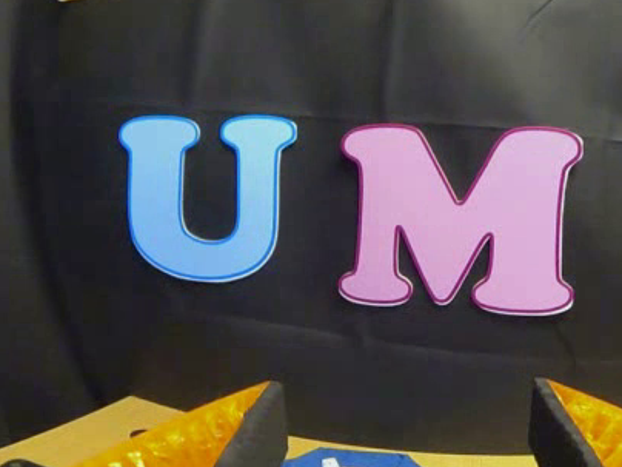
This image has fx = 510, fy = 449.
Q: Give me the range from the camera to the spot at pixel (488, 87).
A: ~66.6 cm
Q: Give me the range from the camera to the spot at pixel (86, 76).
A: ~86.1 cm
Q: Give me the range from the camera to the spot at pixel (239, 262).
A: ~80.3 cm
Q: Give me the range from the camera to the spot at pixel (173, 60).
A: ~81.9 cm
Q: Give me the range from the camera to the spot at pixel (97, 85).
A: ~85.4 cm
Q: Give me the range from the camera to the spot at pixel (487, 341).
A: ~69.6 cm
